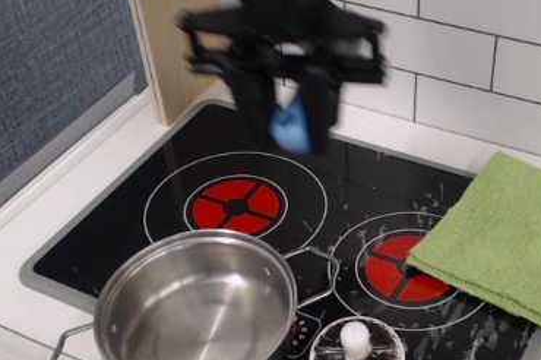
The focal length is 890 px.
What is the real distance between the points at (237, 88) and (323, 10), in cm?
5.7
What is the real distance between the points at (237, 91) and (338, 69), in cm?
5.2
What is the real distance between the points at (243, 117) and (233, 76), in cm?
2.4
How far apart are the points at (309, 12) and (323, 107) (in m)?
0.045
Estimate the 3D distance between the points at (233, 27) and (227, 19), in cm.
0.9
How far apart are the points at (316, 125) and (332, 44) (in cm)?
4.0
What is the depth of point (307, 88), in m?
0.432
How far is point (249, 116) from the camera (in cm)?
45.3
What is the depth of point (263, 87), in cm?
46.1
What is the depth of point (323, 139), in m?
0.453
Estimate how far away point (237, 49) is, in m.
0.436
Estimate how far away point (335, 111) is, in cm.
46.6
